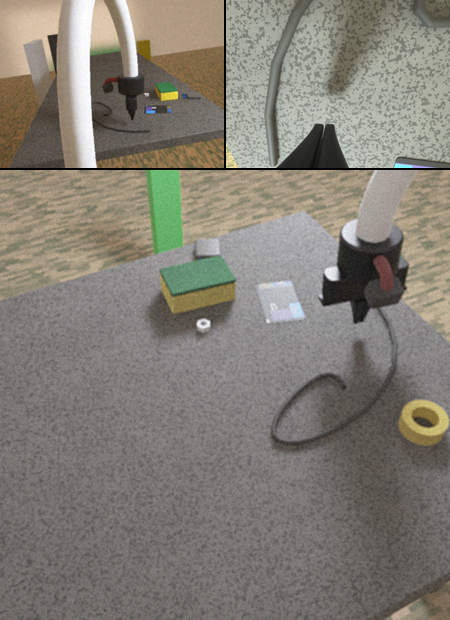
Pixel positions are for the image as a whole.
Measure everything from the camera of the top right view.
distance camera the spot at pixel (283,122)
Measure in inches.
Roughly 4.7 in

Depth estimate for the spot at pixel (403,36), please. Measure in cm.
Roughly 9.6 cm

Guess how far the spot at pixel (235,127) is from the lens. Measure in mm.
Roughly 124 mm

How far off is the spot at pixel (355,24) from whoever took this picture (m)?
Roughly 0.096 m

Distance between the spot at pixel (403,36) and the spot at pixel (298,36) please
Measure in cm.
Roughly 7.3 cm

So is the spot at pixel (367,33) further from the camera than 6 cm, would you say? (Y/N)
Y

